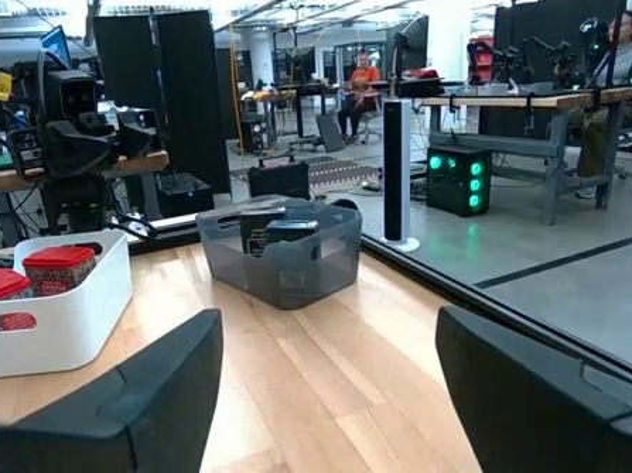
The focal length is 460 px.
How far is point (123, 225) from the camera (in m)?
0.780
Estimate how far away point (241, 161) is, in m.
4.744
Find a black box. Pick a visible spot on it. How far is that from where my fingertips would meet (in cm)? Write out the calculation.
Where the fingertips would meet: pixel (327, 330), depth ≈ 10.9 cm
Black box: pixel (460, 165), depth ≈ 357.4 cm
Forward = object depth - fingertip depth = 357.4 - 10.9 = 346.5 cm
Right of the fingertips ≈ 137.0 cm
Down from the fingertips ≈ -69.1 cm
Distance = √(forward² + right² + down²) = √(346.5² + 137.0² + (-69.1)²) = 379.0 cm
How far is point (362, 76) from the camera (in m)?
4.784
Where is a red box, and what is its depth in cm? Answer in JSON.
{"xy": [57, 266], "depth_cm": 47.7}
